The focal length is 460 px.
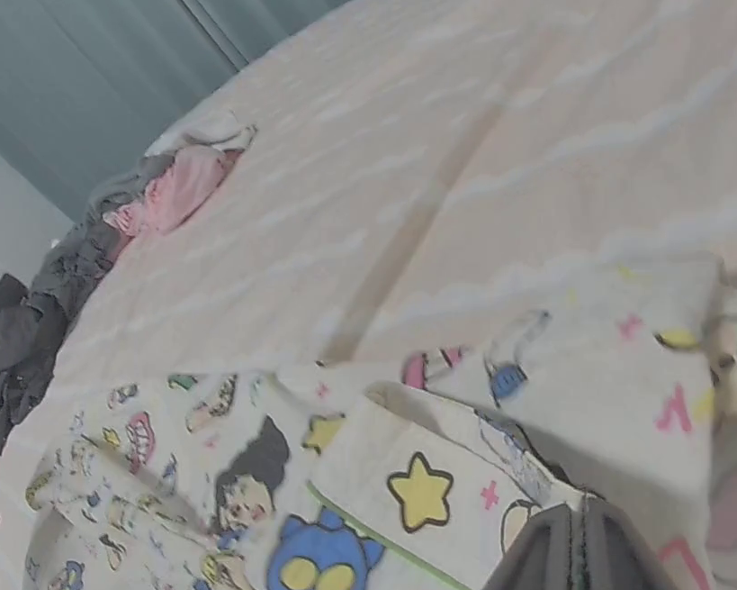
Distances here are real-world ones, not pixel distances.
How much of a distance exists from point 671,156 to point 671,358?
120mm

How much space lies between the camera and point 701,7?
0.578ft

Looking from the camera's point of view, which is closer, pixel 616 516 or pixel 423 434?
pixel 616 516

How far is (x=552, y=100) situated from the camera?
0.249 m

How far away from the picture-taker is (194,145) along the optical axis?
2.299ft

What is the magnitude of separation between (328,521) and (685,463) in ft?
0.363

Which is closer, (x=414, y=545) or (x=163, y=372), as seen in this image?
(x=414, y=545)

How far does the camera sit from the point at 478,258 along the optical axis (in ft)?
0.745

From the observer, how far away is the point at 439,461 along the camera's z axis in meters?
0.127

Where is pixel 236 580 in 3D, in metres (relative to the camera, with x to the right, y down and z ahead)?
(-0.056, 0.104, 0.170)

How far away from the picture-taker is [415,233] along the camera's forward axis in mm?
271

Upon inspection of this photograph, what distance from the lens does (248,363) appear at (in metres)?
0.322

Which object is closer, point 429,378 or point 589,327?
point 589,327

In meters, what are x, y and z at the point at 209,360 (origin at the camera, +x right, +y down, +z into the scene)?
(-0.120, 0.048, 0.364)

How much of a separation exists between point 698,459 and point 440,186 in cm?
22.1

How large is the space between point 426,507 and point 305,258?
0.249 metres

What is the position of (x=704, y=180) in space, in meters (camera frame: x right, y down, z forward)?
(0.131, -0.047, 0.150)

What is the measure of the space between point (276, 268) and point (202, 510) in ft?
0.598

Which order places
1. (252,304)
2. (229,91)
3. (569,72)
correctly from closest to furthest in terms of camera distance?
1. (569,72)
2. (252,304)
3. (229,91)

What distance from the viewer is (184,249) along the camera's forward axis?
59.1 centimetres

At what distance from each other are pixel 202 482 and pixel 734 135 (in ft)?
1.038

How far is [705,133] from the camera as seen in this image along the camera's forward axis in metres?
0.157

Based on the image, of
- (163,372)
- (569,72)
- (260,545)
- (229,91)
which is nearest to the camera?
(260,545)
